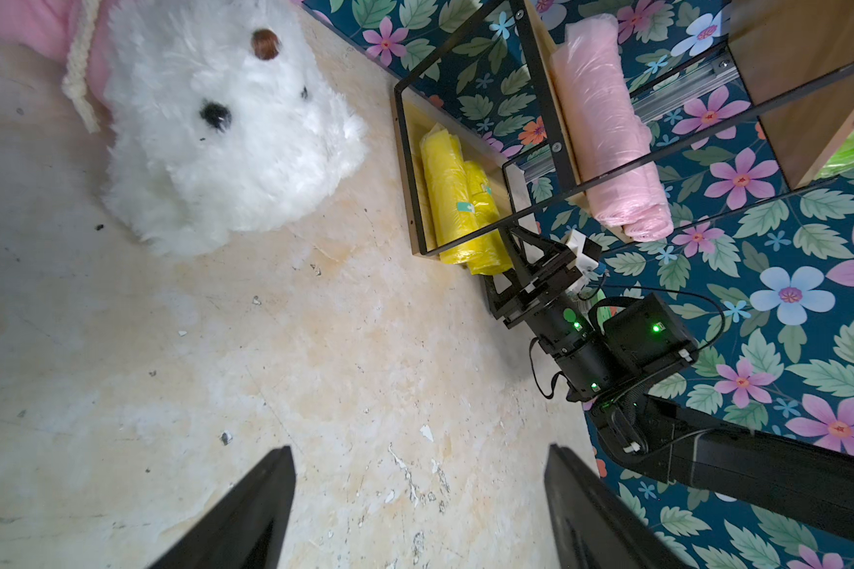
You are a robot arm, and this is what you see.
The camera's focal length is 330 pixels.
Where is the outermost pink roll at (609, 133) relative to my fingertips, in my own frame, in millimeters?
148 mm right, 67 mm up and 222 mm forward.
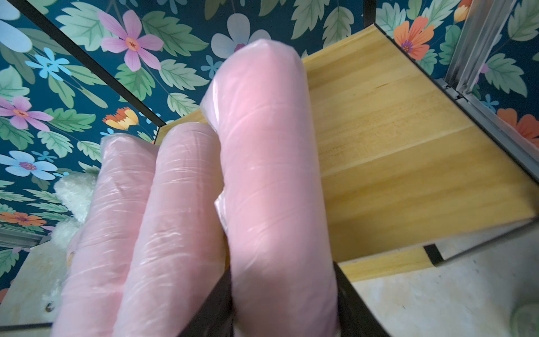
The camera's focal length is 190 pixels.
Where is the pale pink roll at (92, 290) relative to my fingertips, in my own frame, in millimeters?
110 mm left, 19 mm down and 3 mm forward.
